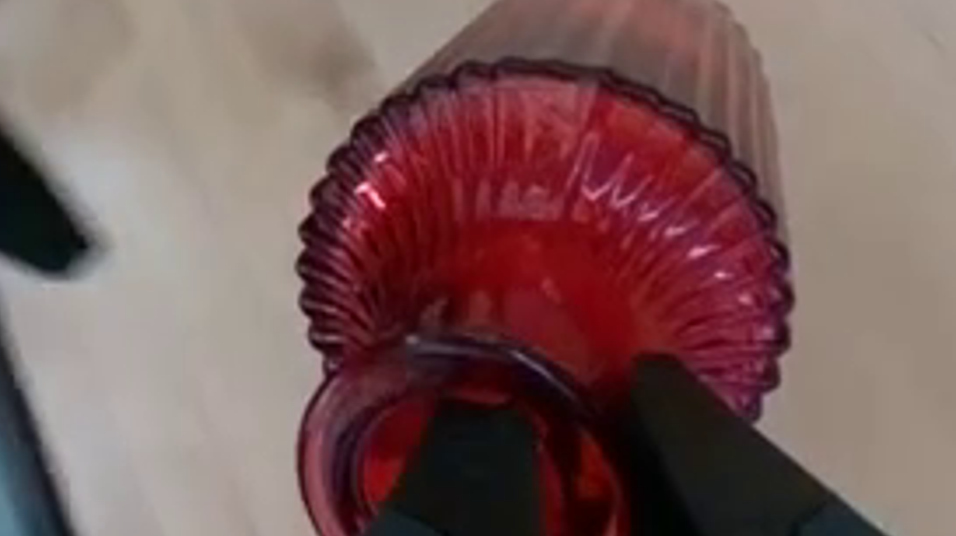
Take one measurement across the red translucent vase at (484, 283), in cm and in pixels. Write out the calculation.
True size ≈ 5.3 cm
Edges: (302, 283), (789, 283)
Size in the image = 789 - 302 = 487 px
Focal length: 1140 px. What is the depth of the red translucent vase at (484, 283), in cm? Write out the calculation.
Distance from the camera = focal length × true size / size in the image = 1140 × 5.3 / 487 = 12.4 cm
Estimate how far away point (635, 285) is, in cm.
11.5
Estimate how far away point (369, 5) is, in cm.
45.5
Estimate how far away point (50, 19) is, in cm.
55.7
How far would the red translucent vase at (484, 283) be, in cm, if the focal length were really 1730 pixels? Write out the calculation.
Distance from the camera = focal length × true size / size in the image = 1730 × 5.3 / 487 = 18.8 cm
